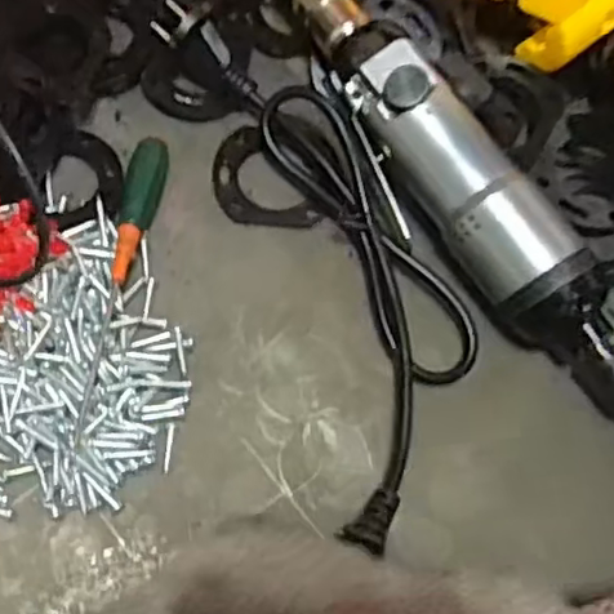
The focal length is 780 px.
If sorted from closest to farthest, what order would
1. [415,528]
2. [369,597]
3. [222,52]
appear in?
[369,597] → [415,528] → [222,52]

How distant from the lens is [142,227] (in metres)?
0.352

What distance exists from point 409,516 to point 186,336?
122 mm

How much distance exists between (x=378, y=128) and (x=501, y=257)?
3.07 inches

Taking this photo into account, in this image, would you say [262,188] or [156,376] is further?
[262,188]

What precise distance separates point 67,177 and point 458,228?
6.97 inches

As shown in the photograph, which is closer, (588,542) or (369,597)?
(369,597)

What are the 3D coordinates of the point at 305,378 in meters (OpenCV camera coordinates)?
(-0.002, 0.032, 0.347)

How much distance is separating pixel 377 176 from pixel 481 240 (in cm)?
5.4

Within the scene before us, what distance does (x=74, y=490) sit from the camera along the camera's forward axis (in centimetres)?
30.6

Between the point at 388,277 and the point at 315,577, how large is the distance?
0.544 ft

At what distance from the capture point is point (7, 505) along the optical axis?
0.987 ft

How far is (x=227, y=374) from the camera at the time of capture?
34.3 cm

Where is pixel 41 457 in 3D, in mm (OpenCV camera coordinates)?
(-111, 63, 307)

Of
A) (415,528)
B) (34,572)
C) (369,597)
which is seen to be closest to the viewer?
(369,597)

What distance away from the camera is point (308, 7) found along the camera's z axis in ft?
1.252

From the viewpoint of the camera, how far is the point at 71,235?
1.140 feet

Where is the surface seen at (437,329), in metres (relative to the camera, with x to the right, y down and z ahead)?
(0.054, 0.012, 0.360)

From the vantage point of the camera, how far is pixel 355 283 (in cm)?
36.7

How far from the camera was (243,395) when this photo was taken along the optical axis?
340 mm

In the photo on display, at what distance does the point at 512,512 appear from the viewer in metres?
0.346

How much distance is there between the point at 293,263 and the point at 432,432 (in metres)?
0.097

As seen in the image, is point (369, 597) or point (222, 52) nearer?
point (369, 597)
